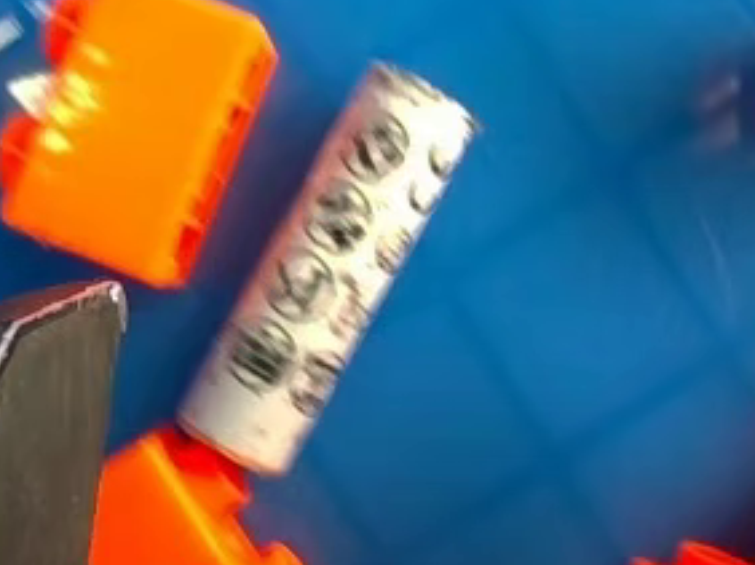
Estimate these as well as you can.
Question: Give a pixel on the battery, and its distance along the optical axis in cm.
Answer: (333, 266), 13.0 cm

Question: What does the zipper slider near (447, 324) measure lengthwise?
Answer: no zipper slider in this image

